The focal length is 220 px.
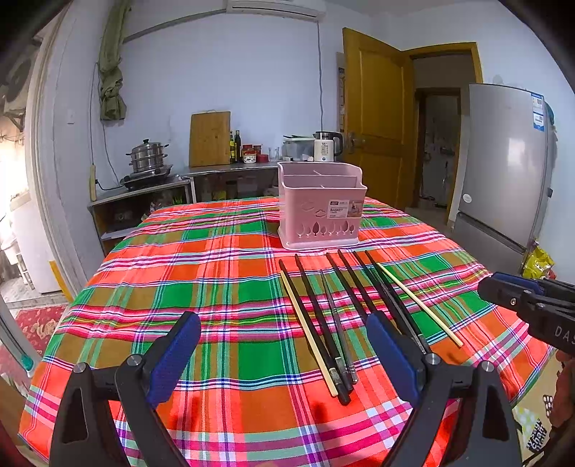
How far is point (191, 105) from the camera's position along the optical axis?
4.427 ft

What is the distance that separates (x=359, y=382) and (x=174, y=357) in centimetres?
16.6

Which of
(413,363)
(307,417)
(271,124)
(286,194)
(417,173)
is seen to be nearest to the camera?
(413,363)

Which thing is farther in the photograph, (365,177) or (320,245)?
(365,177)

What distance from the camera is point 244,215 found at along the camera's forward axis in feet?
1.666

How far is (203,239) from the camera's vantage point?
41.3 cm

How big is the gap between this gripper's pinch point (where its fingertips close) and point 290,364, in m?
0.093

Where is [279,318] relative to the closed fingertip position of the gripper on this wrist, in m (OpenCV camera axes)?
(-0.007, 0.042, 0.114)

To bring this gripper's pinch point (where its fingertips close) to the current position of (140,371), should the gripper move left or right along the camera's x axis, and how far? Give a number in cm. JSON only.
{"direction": "left", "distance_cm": 5.2}

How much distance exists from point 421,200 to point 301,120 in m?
2.627

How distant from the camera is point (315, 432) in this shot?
0.128 m

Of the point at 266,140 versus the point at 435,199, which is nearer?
the point at 266,140

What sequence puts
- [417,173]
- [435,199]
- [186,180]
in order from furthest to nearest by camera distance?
[435,199], [417,173], [186,180]

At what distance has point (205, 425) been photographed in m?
0.127

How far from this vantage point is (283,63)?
137.6 cm

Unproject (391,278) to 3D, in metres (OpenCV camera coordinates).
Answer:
(0.161, 0.042, 0.304)

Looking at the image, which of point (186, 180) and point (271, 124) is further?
point (271, 124)

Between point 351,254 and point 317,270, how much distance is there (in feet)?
0.270

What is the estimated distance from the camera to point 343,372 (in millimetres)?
176

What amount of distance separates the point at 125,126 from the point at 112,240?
36.27 inches

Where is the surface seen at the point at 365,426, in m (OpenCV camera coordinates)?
(0.065, 0.142, 0.127)

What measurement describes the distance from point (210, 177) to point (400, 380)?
1.711 meters

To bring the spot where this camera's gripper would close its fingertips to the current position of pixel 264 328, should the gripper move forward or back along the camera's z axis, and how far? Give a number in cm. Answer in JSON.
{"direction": "forward", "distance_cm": 9.8}

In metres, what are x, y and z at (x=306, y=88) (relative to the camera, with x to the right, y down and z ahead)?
(0.188, -1.428, 1.543)

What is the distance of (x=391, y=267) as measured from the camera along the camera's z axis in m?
0.334

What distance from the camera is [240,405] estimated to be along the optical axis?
0.148 metres

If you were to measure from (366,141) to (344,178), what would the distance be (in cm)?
151.3
